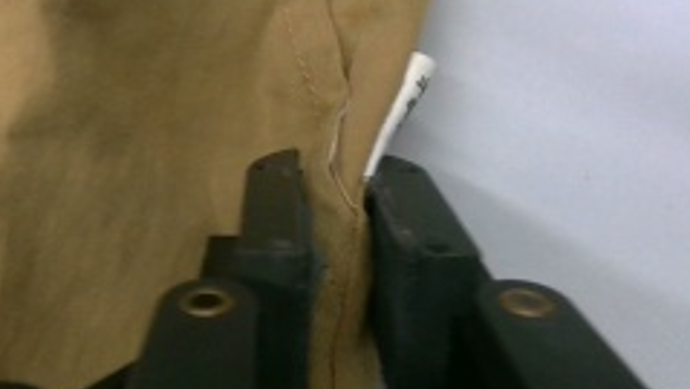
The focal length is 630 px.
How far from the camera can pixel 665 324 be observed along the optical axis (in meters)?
0.113

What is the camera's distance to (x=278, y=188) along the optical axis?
90mm

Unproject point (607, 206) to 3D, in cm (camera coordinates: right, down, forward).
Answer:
(4.7, 0.2, 11.8)

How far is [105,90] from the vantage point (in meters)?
0.099

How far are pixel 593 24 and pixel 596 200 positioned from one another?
3.6 cm

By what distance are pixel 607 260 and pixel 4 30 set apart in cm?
10.9

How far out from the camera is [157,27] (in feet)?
0.356

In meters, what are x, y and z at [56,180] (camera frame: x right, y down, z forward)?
(-0.044, -0.002, 0.092)

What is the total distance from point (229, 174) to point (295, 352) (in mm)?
38

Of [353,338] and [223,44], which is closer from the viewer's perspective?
[353,338]

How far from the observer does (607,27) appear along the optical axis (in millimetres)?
127

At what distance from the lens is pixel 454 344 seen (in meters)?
0.077

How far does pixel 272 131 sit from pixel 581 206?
57 mm

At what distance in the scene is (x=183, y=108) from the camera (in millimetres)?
106

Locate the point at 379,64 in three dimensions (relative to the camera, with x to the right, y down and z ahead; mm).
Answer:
(5, -21, 100)

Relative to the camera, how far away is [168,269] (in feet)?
0.314

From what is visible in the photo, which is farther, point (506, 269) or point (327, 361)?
point (506, 269)

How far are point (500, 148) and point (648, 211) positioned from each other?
2.8cm

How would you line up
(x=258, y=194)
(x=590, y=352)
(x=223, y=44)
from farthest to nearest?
(x=223, y=44), (x=258, y=194), (x=590, y=352)

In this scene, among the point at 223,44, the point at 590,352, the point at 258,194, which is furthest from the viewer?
the point at 223,44

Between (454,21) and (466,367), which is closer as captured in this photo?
(466,367)

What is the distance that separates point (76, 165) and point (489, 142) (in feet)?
0.240

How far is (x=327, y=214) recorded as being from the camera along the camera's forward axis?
0.311 ft
